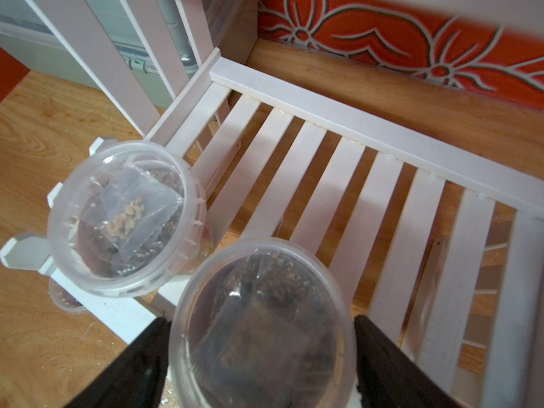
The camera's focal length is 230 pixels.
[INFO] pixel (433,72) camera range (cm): 38.1
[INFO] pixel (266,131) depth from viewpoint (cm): 19.2
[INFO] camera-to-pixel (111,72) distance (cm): 13.1
